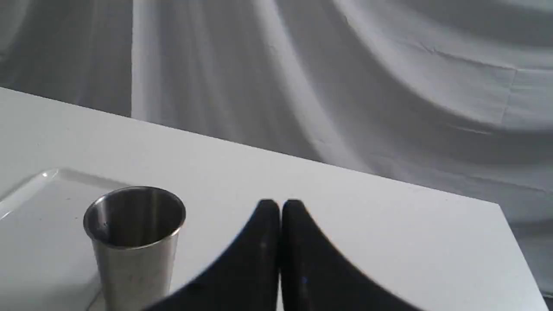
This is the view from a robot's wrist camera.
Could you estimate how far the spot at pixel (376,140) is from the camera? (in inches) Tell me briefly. I'd estimate 42.0 inches.
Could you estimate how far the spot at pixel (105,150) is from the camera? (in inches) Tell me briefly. I'd estimate 26.1 inches.
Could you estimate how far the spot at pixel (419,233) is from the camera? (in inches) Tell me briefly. I'd estimate 24.2 inches.
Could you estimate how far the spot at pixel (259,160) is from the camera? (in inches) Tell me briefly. I'd estimate 28.9 inches.
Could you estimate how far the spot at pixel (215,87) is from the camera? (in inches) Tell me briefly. I'd estimate 45.3 inches.
